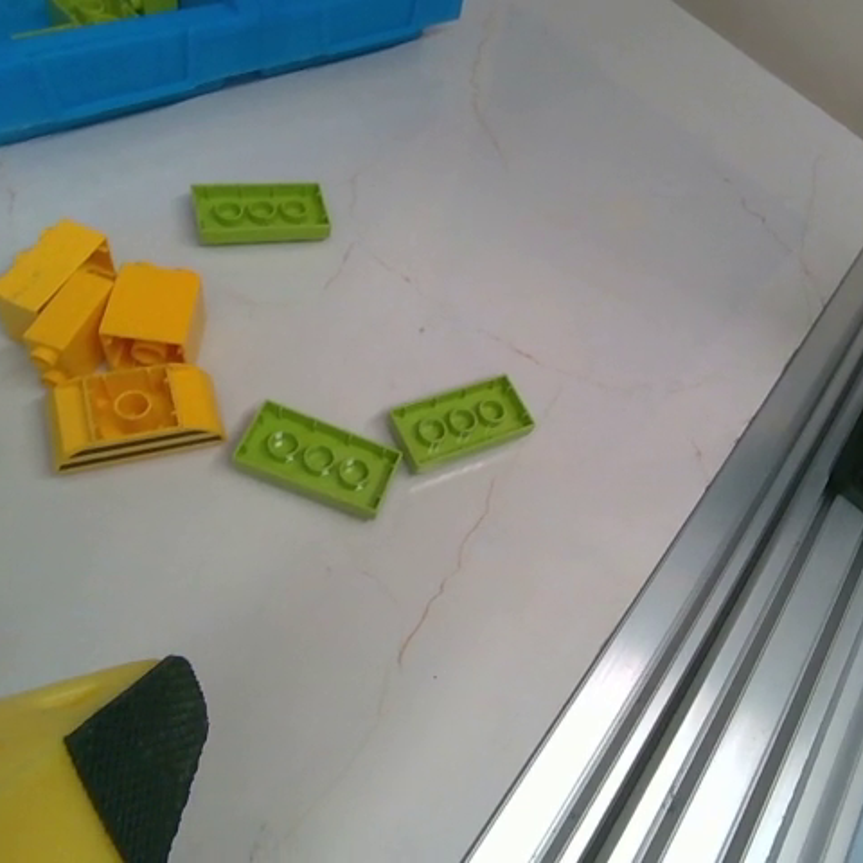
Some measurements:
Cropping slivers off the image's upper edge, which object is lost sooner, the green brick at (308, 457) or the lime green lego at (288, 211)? the lime green lego
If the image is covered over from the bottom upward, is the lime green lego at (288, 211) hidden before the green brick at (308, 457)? no
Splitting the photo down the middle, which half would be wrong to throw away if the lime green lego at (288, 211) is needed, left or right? left
